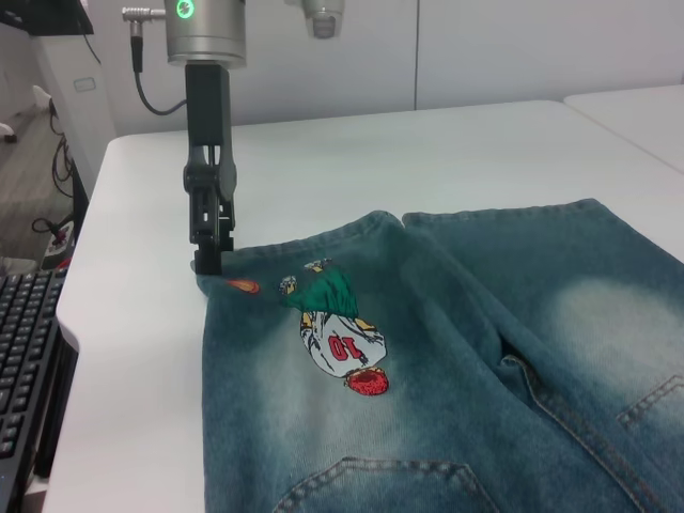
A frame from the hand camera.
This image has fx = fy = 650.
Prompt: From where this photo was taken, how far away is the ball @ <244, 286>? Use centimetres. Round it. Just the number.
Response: 47

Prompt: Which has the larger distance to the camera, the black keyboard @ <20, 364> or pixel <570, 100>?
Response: pixel <570, 100>

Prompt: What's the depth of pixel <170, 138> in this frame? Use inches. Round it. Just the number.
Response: 31

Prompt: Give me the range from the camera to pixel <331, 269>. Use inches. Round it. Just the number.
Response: 19

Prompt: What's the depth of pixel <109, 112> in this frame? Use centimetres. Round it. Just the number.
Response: 78

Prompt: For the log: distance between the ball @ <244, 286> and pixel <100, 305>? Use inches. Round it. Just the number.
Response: 4

